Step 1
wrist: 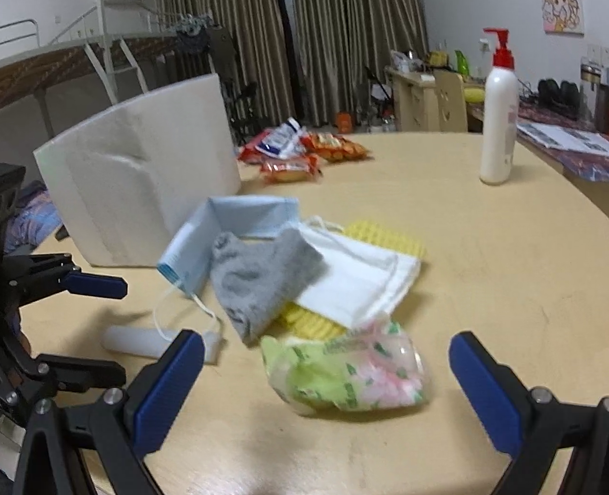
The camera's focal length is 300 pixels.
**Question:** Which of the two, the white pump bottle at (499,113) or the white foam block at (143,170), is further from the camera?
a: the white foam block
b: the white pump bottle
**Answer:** b

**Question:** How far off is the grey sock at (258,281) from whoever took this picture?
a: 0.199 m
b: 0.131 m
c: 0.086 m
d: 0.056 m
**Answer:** a

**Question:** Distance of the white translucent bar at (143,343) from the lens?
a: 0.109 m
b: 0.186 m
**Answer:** b

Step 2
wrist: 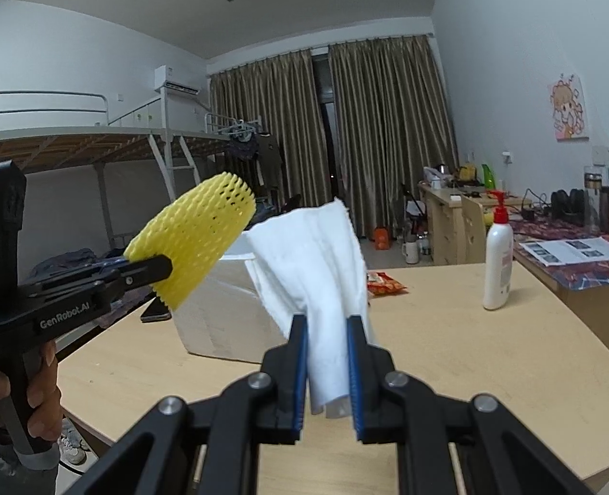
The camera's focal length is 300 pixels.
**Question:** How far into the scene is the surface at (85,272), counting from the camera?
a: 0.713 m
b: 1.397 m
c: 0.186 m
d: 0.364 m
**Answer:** c

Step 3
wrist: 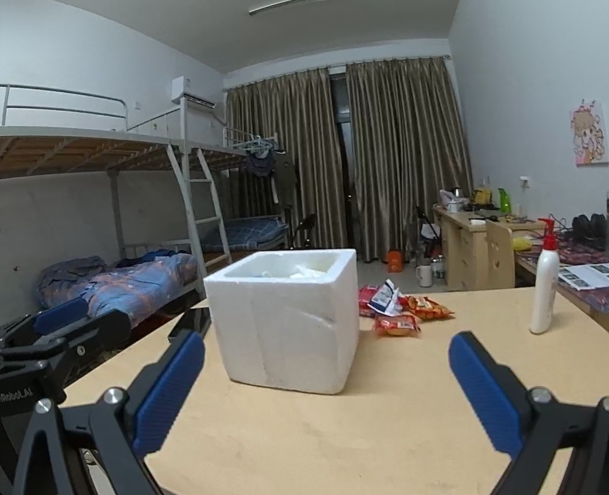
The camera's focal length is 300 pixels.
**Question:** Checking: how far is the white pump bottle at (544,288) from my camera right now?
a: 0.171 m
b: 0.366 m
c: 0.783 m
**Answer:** b

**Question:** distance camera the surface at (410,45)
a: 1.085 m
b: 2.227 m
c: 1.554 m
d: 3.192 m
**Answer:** d

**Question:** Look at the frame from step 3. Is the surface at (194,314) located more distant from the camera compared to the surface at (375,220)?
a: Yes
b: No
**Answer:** b

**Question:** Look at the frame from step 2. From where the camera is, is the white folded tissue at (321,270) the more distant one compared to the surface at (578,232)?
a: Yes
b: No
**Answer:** b

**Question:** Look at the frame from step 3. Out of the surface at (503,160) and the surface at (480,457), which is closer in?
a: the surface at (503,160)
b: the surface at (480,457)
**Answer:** b

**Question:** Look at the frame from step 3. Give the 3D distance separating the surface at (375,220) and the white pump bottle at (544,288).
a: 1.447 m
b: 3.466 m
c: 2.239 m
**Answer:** b

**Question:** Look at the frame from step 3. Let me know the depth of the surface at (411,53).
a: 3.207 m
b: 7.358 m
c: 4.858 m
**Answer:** a

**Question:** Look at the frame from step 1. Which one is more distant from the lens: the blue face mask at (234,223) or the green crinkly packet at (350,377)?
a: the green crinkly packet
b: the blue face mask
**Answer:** b

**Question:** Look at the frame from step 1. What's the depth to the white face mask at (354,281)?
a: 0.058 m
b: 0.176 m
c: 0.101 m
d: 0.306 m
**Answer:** b

